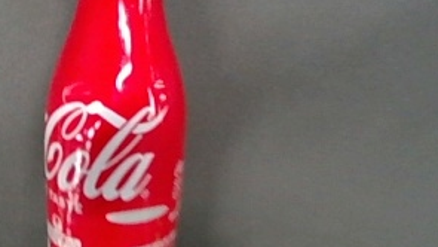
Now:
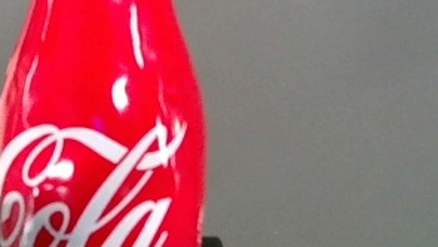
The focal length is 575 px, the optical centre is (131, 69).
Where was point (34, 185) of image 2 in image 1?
moved
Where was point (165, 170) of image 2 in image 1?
moved
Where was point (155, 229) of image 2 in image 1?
moved
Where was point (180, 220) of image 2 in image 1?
moved
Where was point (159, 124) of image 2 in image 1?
moved
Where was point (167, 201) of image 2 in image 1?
moved
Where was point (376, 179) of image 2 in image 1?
out of view
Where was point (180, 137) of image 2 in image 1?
moved
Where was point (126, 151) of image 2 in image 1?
moved
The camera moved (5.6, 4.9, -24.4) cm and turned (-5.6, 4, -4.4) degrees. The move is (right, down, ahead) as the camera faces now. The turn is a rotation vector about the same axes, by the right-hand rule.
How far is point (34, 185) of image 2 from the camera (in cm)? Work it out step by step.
Match in image 1: it moved, so can't triangulate
Estimated depth ≈ 11.7 cm
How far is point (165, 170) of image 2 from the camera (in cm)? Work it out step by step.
Match in image 1: it moved, so can't triangulate
Estimated depth ≈ 11.8 cm
